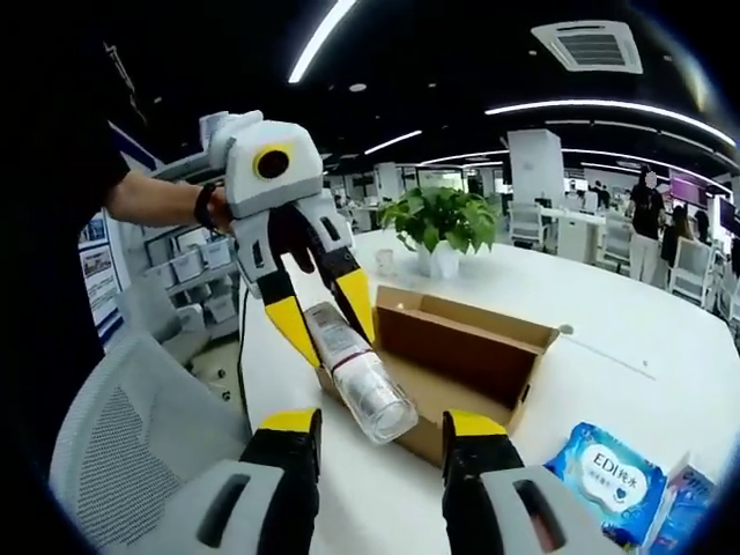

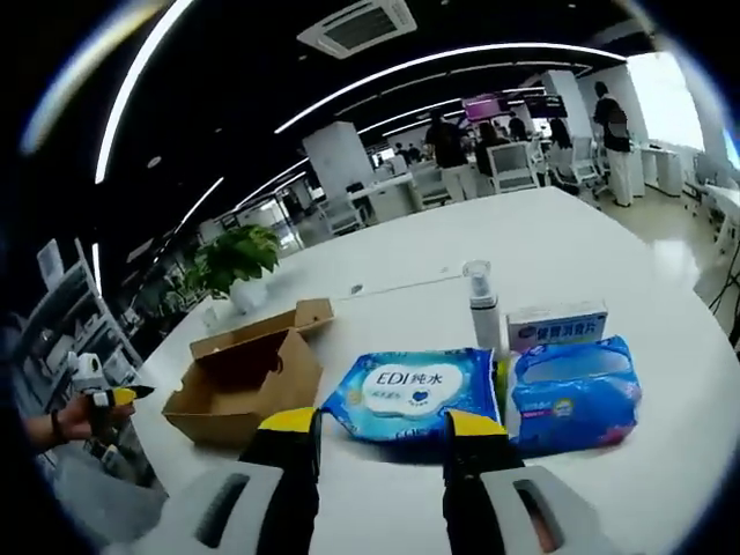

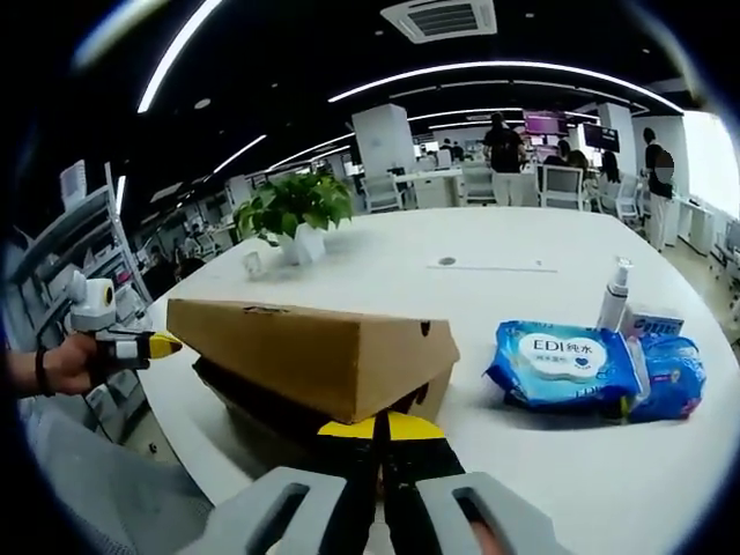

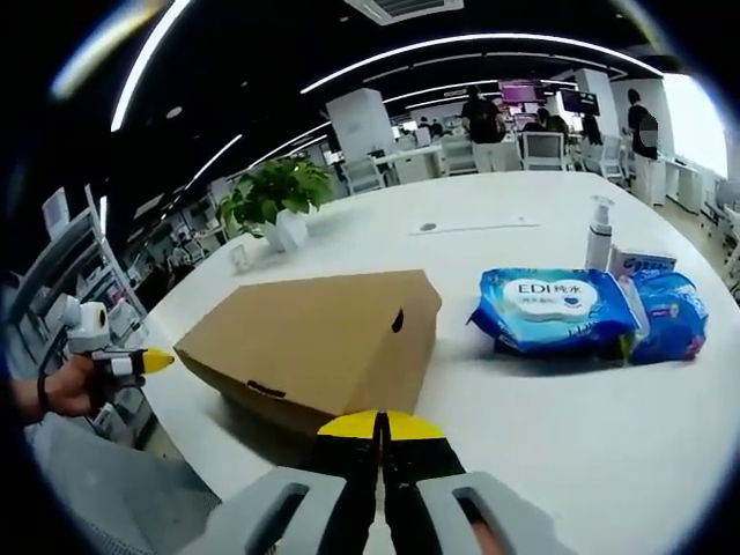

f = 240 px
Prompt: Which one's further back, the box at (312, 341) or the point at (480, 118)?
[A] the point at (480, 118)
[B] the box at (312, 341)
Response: A

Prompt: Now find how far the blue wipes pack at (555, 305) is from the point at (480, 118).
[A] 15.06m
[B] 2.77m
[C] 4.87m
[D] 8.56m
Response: B

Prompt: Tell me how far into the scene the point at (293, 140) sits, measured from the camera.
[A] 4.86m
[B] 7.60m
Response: A

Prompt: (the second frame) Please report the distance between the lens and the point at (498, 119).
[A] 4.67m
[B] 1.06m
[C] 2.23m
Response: C

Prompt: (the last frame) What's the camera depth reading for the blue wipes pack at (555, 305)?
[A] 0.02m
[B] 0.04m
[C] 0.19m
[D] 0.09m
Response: C

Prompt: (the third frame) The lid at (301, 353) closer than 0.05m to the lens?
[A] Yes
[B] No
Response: B

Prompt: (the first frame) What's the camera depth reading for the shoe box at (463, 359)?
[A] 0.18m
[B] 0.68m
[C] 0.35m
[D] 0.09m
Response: C

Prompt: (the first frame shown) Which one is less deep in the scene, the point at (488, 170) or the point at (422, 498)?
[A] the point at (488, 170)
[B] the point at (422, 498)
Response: B

